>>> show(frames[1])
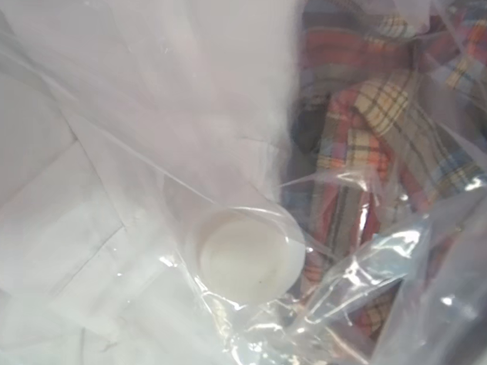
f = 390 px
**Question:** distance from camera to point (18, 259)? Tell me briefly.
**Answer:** Roughly 18.5 centimetres.

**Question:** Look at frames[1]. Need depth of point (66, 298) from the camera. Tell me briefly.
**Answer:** I'd say 19.3 centimetres.

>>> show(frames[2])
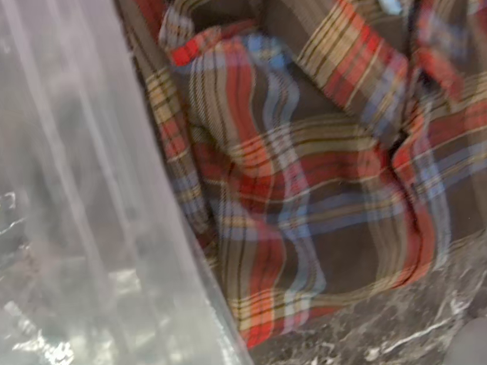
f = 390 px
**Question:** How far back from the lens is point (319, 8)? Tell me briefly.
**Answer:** Close to 23.8 centimetres.

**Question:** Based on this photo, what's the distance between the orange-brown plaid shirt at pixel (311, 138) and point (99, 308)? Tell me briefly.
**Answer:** Around 16.0 centimetres, point to point.

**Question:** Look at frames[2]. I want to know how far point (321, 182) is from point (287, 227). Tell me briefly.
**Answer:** About 3.6 centimetres, straight-line.

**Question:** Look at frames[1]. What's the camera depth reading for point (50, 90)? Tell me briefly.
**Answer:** Roughly 19.5 centimetres from the viewpoint.

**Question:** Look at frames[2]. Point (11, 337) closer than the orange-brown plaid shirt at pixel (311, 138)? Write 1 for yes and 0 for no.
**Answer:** 1

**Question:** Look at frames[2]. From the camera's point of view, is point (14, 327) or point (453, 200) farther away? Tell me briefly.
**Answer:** Point (453, 200) is farther.

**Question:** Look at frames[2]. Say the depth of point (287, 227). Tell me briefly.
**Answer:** Roughly 25.0 centimetres.

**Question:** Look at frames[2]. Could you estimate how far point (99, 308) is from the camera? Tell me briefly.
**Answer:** That's 21.9 centimetres.

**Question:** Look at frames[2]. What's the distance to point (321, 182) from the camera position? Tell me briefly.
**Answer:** Estimated at 26.2 centimetres.

